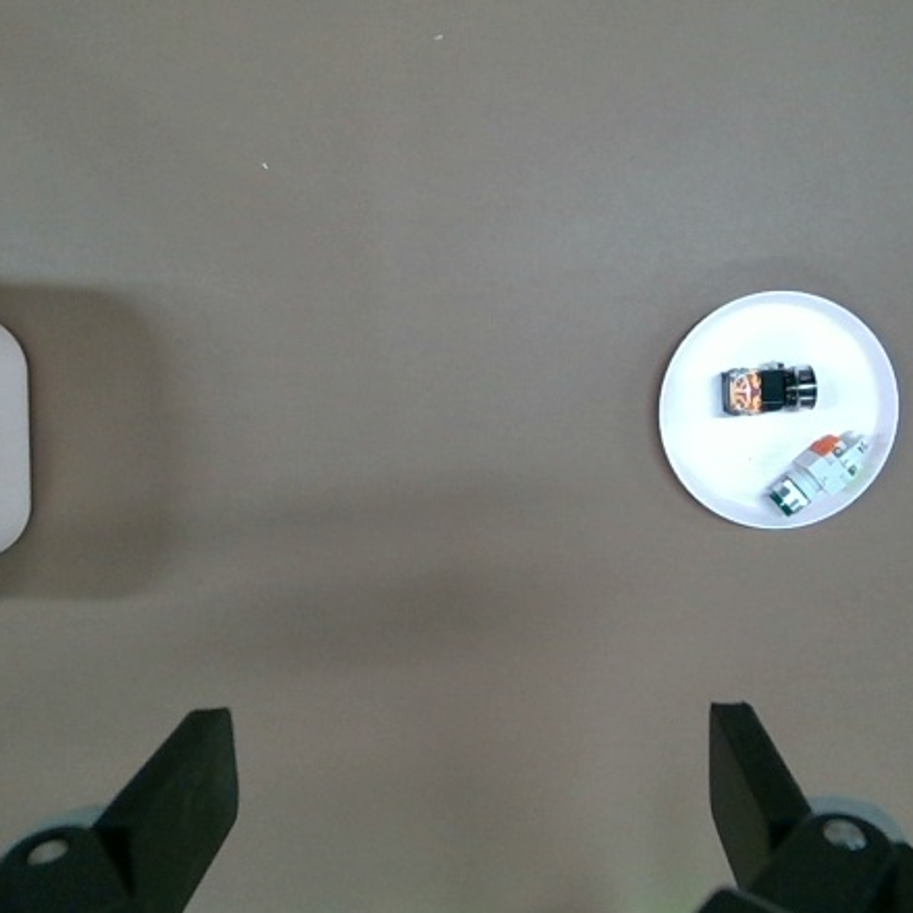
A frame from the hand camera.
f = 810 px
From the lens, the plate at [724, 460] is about 64 cm away.
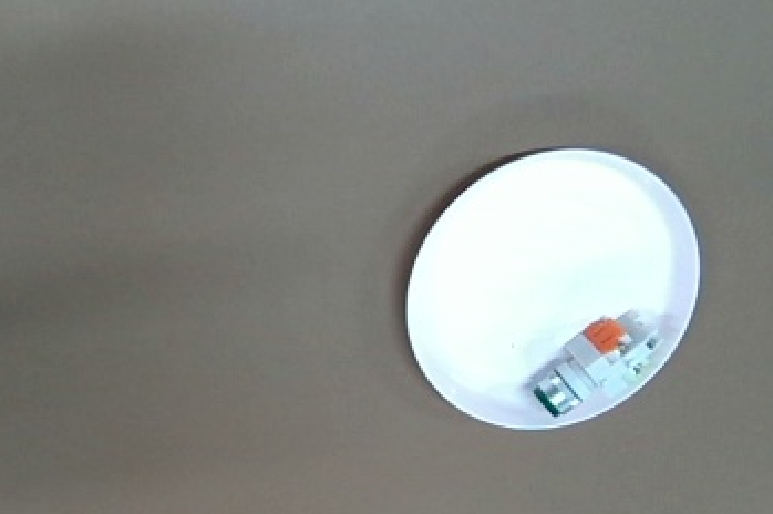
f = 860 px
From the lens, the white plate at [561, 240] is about 53 cm away.
